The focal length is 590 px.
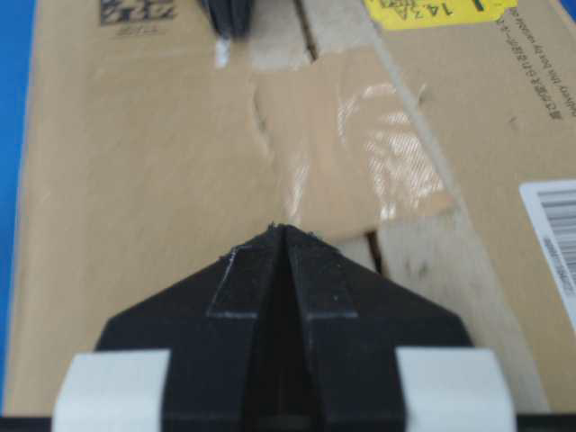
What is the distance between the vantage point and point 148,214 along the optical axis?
0.601 ft

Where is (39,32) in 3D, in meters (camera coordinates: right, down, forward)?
(-0.095, -0.074, 0.226)

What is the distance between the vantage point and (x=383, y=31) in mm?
226

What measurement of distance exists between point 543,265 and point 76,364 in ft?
0.473

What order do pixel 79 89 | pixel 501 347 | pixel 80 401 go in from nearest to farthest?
1. pixel 80 401
2. pixel 501 347
3. pixel 79 89

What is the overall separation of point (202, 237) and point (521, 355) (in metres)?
0.098

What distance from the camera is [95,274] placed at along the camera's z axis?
173 mm

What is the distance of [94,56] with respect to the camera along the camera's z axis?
0.719 ft

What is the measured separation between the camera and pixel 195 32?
22.4 centimetres

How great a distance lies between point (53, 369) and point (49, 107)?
9.6 centimetres

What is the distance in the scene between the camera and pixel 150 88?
210mm

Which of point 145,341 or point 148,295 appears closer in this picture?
point 145,341

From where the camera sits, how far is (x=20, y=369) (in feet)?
0.519

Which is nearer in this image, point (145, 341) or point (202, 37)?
point (145, 341)

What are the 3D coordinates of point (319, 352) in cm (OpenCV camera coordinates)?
(0.5, 1.9, 8.7)

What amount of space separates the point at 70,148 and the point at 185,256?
0.059 m

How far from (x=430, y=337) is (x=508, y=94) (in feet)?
0.493

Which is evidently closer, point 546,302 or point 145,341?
point 145,341

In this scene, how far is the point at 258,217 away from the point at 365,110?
0.058m

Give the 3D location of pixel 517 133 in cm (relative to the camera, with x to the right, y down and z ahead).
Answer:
(8.1, -3.2, 20.3)

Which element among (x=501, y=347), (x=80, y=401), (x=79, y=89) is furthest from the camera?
(x=79, y=89)

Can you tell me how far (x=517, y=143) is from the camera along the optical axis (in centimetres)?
20.1

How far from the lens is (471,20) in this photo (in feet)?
0.756
